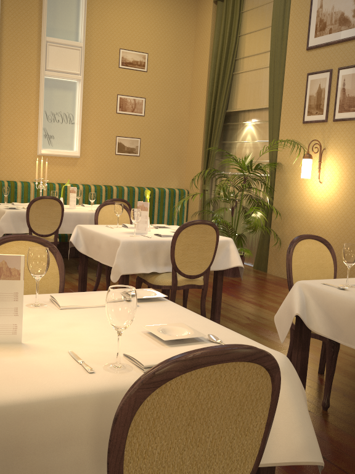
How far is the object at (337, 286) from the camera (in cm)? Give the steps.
Opposite edges: (322, 284), (348, 286)
Physical size ≈ 14.0 cm
Apparent size = √((348 − 322)² + (286 − 284)²) = 26 px
Focal length ≈ 550 px
Depth = focal length × physical size / apparent size = 550 × 14.0 / 26 = 296.2 cm
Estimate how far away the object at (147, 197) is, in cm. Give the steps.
Opposite edges: (147, 188), (147, 230)
Physical size ≈ 38.2 cm
Apparent size = 230 − 188 = 42 px
Depth = focal length × physical size / apparent size = 550 × 38.2 / 42 = 500.2 cm
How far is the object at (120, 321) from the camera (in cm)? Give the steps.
Opposite edges: (121, 285), (119, 373)
Physical size ≈ 24.4 cm
Apparent size = √((121 − 119)² + (373 − 285)²) = 88 px
Depth = focal length × physical size / apparent size = 550 × 24.4 / 88 = 152.5 cm
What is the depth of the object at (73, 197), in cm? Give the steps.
Opposite edges: (73, 186), (71, 208)
Physical size ≈ 28.5 cm
Apparent size = √((73 − 71)² + (208 − 186)²) = 22 px
Depth = focal length × physical size / apparent size = 550 × 28.5 / 22 = 712.5 cm
